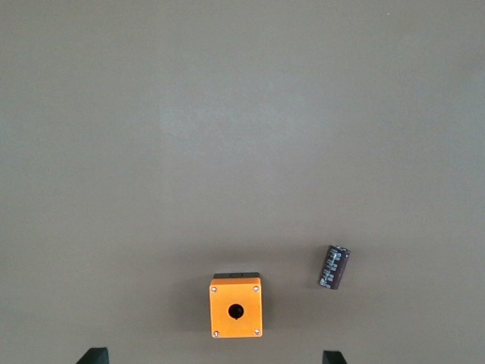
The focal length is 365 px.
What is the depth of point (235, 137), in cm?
53.4
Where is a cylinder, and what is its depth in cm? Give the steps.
Position in the image: (334, 267)
Edges: (327, 288), (341, 246)
Size in pixels = sqrt((341 - 327)^2 + (288 - 246)^2) = 44 px
Real size: about 6.6 cm
Distance = focal length * real size / size in pixels = 365 * 6.6 / 44 = 54.8 cm
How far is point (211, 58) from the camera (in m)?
0.517
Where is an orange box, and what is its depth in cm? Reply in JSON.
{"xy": [235, 306], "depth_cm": 51.9}
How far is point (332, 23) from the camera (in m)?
0.507
